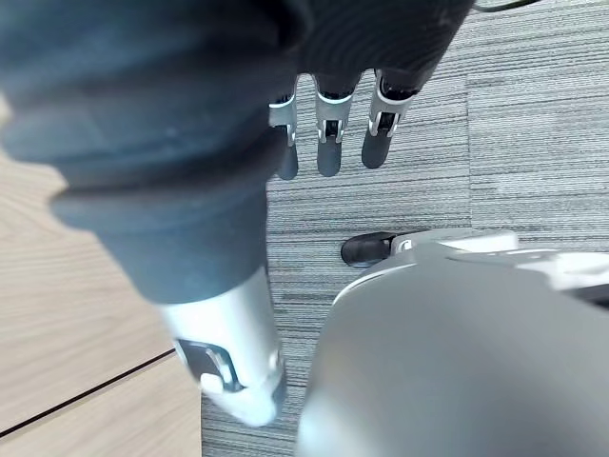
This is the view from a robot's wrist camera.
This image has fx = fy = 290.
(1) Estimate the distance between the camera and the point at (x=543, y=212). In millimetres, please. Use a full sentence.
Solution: The camera is separated from the point at (x=543, y=212) by 526 mm.
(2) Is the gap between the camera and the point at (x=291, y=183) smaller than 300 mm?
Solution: Nope.
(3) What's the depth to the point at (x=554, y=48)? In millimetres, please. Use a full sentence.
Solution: The camera sees the point at (x=554, y=48) at a depth of 523 mm.
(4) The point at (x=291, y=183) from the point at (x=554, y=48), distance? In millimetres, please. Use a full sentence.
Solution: The actual distance between the point at (x=291, y=183) and the point at (x=554, y=48) is close to 549 mm.
